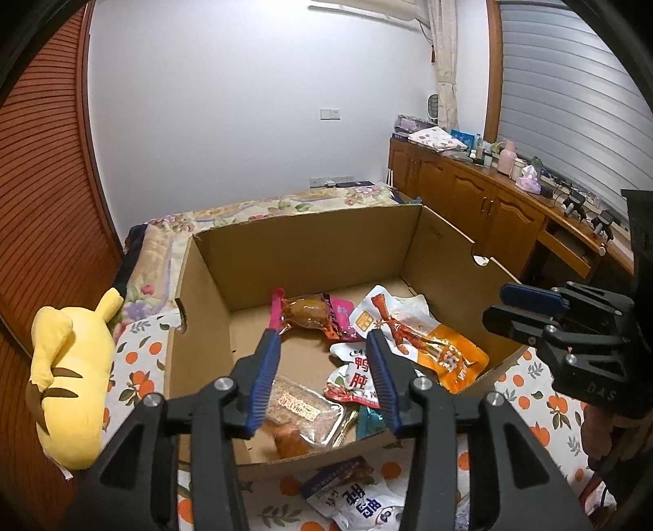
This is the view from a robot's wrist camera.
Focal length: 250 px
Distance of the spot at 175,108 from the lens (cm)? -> ~130 centimeters
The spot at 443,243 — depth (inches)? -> ~12 inches
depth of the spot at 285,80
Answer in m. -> ~1.47 meters
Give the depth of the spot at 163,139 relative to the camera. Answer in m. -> ~1.40 meters
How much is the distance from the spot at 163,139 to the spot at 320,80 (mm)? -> ~1293 millimeters
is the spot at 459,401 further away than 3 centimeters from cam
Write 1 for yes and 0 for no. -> 1
